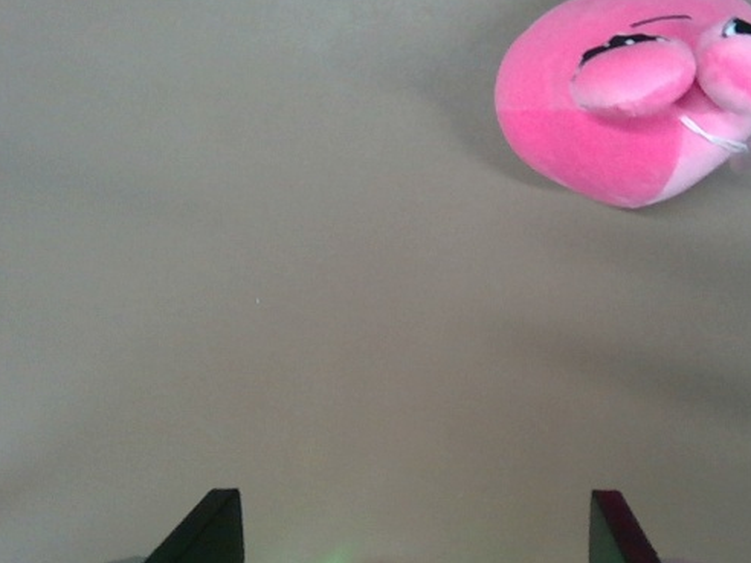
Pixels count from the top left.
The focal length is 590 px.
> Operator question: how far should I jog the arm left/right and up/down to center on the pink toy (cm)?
right: 10.1 centimetres, up: 15.9 centimetres
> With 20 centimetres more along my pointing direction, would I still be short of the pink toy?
no
